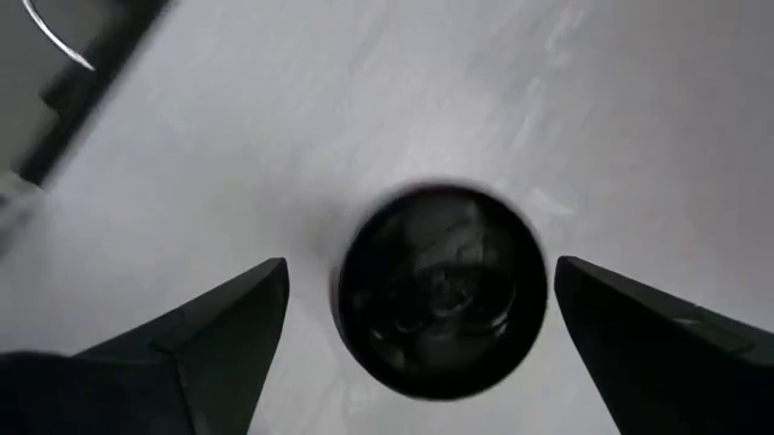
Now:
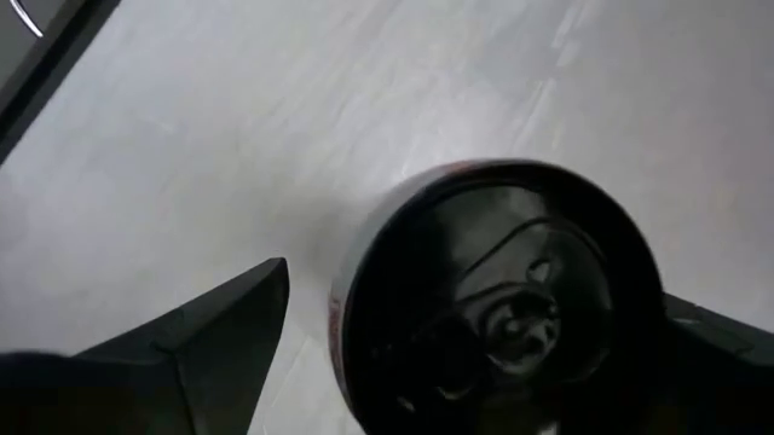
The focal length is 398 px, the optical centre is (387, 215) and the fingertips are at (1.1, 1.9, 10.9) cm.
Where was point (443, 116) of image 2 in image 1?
[437, 117]
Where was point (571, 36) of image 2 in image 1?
[565, 39]
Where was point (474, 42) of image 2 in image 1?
[471, 45]
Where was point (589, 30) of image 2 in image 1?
[580, 35]
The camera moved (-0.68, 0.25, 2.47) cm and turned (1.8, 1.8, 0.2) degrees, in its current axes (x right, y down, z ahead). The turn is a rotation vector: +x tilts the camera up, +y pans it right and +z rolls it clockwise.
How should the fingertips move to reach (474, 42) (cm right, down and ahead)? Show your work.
In image 1: (471, 45)
Lens distortion: small
Without the rotation = (471, 45) rotated by (-1.8, -1.8, -0.2) degrees = (456, 60)
Shift in x = 456 − 474 = -18 px
Pixels from centre = 456 − 387 = 69 px
Depth = (focal length × move right − pixels from centre × move ahead) / shift = (398 × (-0.68) − 69 × 2.47) / (-18) = (-270.64 − 170.43) / (-18) = -441.07 / (-18) = 24.5 cm
Right of the camera = (x − centre x) × depth / focal length = (474 − 387) × 24.5 / 398 = 5.4 cm
Down from the camera = (y − centre y) × depth / focal length = (42 − 215) × 24.5 / 398 = -10.6 cm
Offset = (right, down, depth) − fingertips = (5.4, -10.6, 24.5) − (1.1, 1.9, 10.9) = (4.3, -12.5, 13.6) cm
Is that point where the fingertips would close? no
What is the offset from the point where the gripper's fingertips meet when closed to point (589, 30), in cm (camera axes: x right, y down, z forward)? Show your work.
In image 1: (580, 35)
Lens distortion: small
Without the rotation = (580, 35) rotated by (-1.8, -1.8, -0.2) degrees = (562, 52)
Shift in x = 562 − 589 = -27 px
Pixels from centre = 562 − 387 = 175 px
Depth = (focal length × move right − pixels from centre × move ahead) / shift = (398 × (-0.68) − 175 × 2.47) / (-27) = (-270.64 − 432.25) / (-27) = -702.89 / (-27) = 26.0 cm
Right of the camera ≈ 13.4 cm
Down from the camera ≈ -12.2 cm
Offset = (right, down, depth) − fingertips = (13.4, -12.2, 26.0) − (1.1, 1.9, 10.9) = (12.3, -14.1, 15.1) cm
Is that point where the fingertips would close? no
